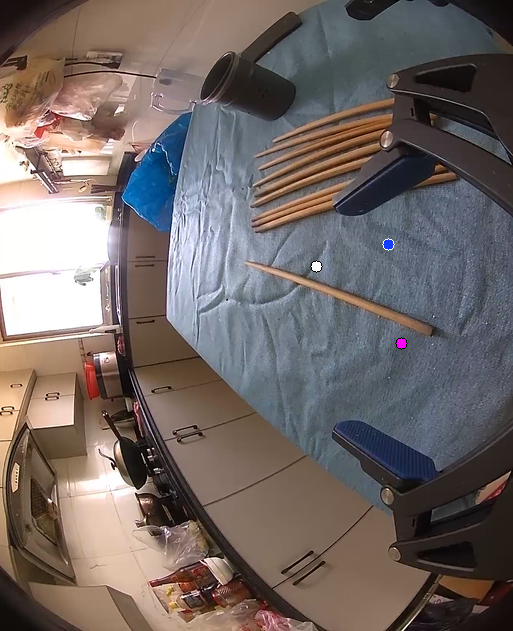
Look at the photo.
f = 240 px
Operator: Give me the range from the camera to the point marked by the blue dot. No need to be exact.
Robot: About 17 centimeters
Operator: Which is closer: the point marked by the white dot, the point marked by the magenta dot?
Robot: The point marked by the magenta dot
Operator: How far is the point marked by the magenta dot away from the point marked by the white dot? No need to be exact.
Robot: About 11 centimeters
